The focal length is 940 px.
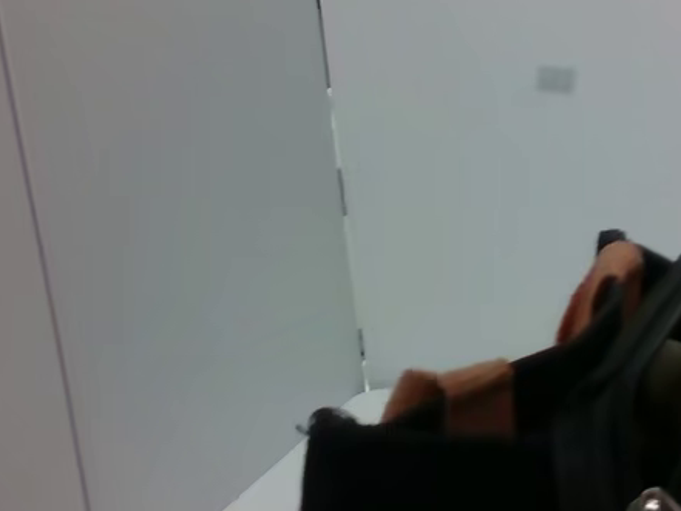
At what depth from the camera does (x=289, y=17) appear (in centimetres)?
82.8

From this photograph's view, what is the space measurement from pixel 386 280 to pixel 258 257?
0.585 ft

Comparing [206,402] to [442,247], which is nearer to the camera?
[206,402]

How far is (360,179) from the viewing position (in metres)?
0.893

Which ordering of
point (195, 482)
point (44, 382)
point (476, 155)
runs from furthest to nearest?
point (476, 155) > point (195, 482) > point (44, 382)

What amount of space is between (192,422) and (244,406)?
72mm

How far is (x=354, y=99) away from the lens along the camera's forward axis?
0.879 m

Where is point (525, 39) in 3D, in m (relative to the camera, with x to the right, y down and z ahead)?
(0.157, -0.184, 0.811)

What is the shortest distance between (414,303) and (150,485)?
351 mm

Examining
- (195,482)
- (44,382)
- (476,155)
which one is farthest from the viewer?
(476,155)

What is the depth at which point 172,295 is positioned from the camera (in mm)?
662

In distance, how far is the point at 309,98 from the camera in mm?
856

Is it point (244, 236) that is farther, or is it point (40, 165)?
point (244, 236)

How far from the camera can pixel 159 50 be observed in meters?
0.659

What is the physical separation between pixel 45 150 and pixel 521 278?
459 mm

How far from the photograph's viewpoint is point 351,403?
0.903 meters

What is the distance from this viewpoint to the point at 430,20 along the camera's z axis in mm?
838

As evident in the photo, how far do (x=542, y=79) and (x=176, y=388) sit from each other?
40.6cm

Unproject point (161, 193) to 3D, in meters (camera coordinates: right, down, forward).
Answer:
(-0.125, -0.043, 0.655)

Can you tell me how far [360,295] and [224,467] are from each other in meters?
0.262

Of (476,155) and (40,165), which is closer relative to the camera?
(40,165)

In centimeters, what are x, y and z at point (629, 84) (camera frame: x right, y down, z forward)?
(23.8, -14.1, 78.8)

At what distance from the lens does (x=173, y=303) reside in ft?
2.178
